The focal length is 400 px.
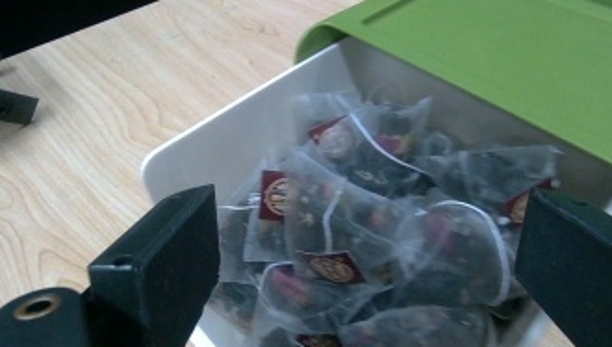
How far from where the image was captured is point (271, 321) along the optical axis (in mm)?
155

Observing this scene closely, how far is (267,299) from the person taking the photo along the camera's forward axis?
0.523 ft

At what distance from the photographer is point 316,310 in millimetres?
150

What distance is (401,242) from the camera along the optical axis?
0.466ft

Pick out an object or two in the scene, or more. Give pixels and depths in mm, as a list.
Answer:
- tea bags [371, 249]: 140 mm
- green lid [529, 54]: 168 mm
- open white box [178, 160]: 162 mm

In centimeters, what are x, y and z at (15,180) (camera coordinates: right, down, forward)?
(-21.1, 0.6, 30.4)

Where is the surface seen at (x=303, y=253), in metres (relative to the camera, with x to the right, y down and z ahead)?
(-0.001, 0.029, 0.144)

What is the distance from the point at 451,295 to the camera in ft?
0.45

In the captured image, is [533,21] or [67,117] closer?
[533,21]

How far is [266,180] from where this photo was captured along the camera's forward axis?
0.16 m

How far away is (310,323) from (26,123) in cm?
31.2

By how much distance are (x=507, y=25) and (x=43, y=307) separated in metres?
0.20

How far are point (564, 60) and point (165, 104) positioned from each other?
11.84 inches

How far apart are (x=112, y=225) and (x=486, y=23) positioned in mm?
252

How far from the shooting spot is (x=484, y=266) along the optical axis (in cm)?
13.4

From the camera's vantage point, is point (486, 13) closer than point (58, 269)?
Yes

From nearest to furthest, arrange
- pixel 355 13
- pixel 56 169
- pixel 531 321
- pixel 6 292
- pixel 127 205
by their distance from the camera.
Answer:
pixel 531 321, pixel 355 13, pixel 6 292, pixel 127 205, pixel 56 169

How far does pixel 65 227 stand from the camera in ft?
0.90
